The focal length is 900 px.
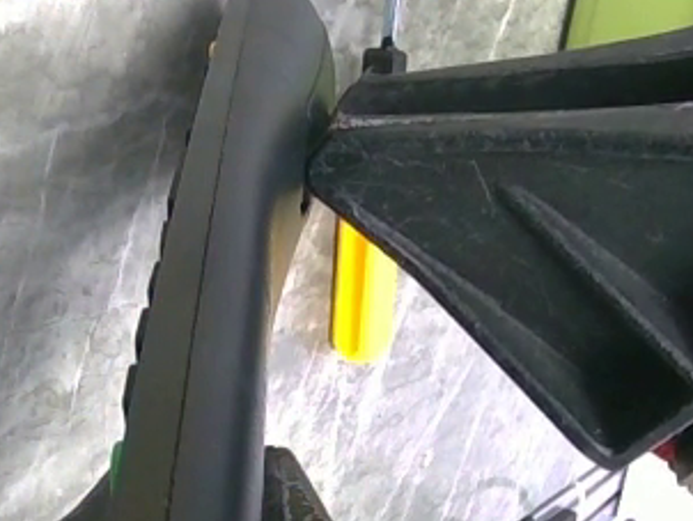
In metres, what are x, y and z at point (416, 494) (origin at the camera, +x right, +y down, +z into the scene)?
(0.031, 0.105, 0.400)

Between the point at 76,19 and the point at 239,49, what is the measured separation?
41 mm

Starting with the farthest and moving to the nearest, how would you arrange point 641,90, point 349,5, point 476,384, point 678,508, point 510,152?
1. point 678,508
2. point 476,384
3. point 349,5
4. point 641,90
5. point 510,152

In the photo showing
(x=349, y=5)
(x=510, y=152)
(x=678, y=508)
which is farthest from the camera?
(x=678, y=508)

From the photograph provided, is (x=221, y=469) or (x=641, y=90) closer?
(x=221, y=469)

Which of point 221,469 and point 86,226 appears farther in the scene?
point 86,226

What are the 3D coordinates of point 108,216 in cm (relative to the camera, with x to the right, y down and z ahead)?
(-5.4, -1.0, 20.2)

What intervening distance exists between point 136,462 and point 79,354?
123 mm

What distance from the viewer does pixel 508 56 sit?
388 millimetres

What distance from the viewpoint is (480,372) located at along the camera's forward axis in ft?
1.45

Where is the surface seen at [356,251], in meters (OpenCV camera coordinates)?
(0.003, -0.002, 0.288)

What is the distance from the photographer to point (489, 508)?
0.50m

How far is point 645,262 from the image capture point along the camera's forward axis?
0.16 meters

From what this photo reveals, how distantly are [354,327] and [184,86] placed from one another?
110mm

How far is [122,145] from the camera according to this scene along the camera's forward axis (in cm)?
20.2

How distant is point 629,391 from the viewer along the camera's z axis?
17.1 cm

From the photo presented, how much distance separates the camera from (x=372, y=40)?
28.9cm

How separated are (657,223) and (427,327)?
8.59 inches

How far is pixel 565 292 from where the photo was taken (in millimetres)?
169

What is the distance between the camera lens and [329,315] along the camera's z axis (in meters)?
0.30

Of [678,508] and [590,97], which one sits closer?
[590,97]

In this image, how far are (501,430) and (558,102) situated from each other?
33.1cm

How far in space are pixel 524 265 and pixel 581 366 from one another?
2.3 cm
